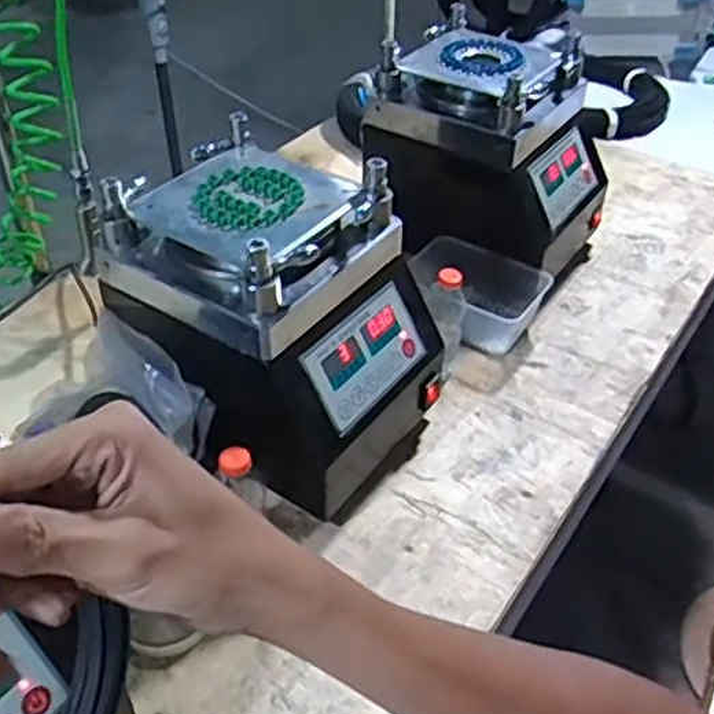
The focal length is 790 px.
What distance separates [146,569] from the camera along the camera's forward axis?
27.8cm

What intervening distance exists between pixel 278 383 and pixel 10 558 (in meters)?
0.46

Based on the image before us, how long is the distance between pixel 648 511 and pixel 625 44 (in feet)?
3.27

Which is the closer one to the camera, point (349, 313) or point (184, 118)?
point (349, 313)

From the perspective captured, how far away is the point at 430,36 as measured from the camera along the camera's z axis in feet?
3.56

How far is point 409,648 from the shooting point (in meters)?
0.33

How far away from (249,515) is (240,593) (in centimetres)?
3.3

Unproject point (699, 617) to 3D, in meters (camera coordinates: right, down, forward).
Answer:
(0.671, 0.509, 1.555)

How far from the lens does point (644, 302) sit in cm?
107.0

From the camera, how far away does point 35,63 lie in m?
0.93

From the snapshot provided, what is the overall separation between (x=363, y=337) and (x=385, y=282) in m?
0.07

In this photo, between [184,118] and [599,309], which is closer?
[599,309]

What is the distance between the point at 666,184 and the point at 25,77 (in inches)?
37.94

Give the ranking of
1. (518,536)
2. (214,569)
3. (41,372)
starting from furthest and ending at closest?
(41,372)
(518,536)
(214,569)

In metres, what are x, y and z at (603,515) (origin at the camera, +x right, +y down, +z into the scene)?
(0.500, 0.321, 1.605)

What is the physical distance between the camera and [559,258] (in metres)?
1.14

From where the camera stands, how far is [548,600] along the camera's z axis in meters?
1.47

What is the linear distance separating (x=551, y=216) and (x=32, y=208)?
66.5cm

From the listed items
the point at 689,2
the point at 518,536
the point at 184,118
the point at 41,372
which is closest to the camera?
the point at 518,536

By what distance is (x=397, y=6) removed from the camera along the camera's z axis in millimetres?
1594

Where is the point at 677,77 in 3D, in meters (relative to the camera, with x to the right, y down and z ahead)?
(0.681, -0.593, 1.663)

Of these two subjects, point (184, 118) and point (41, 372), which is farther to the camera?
point (184, 118)

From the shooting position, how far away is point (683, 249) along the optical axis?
1159 millimetres
